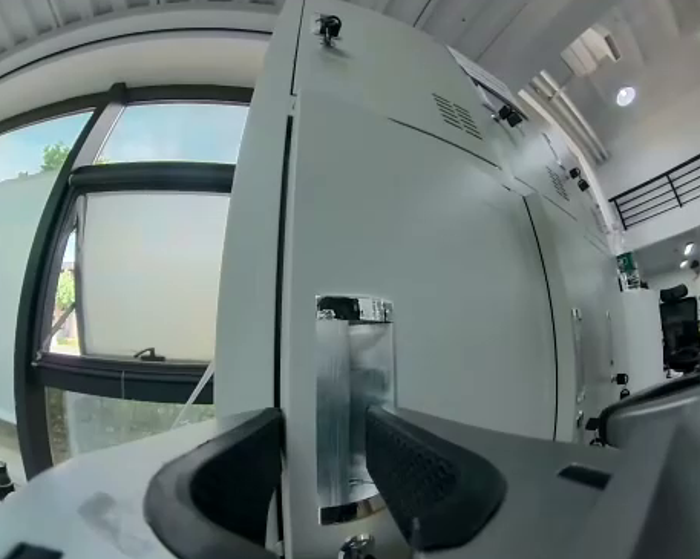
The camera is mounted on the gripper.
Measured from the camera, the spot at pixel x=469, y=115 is 278 millimeters away.
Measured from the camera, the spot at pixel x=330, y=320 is 107 millimeters away.
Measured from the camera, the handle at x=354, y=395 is 101 millimeters away.
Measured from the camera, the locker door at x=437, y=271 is 143 millimeters away.
